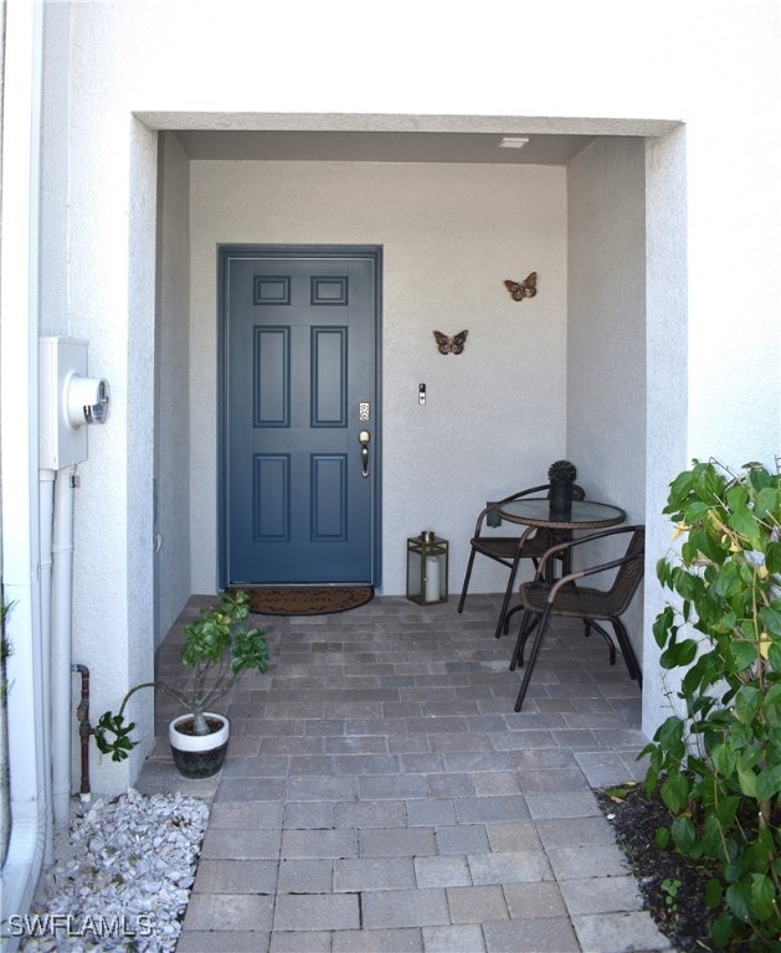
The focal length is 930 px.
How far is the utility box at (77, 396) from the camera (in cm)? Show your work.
Edge pixels: (72, 339), (72, 468)
Real size ≈ 34.4 cm
Size in the image = 468 - 339 = 129 px
Depth = focal length · real size / size in the image = 930 · 34.4 / 129 = 248.0 cm
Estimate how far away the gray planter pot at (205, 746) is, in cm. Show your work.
Edge pixels: (203, 712), (202, 779)
Real size ≈ 21.1 cm
Size in the image = √((203 - 202)² + (779 - 712)²) = 67 px
Depth = focal length · real size / size in the image = 930 · 21.1 / 67 = 292.9 cm
